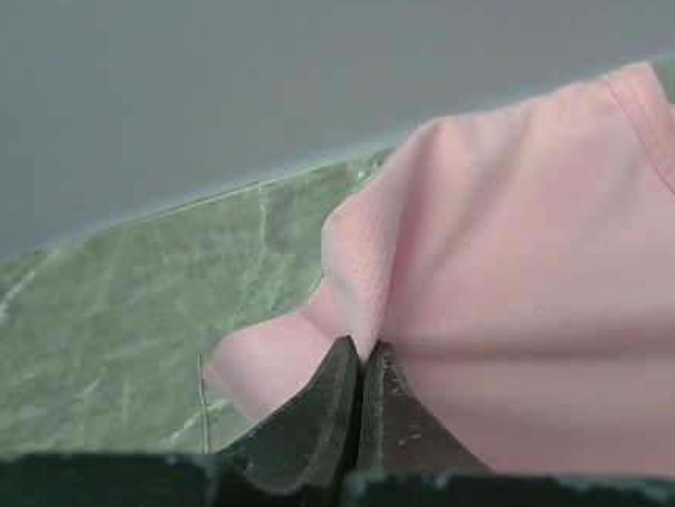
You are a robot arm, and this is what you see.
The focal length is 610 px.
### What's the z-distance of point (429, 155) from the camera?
around 15.2 cm

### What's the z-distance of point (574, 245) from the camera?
around 15.6 cm

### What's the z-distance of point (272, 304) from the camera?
around 41.5 cm

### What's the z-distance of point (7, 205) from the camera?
around 43.3 cm

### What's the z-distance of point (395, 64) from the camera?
around 39.3 cm

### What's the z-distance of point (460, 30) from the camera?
around 37.7 cm

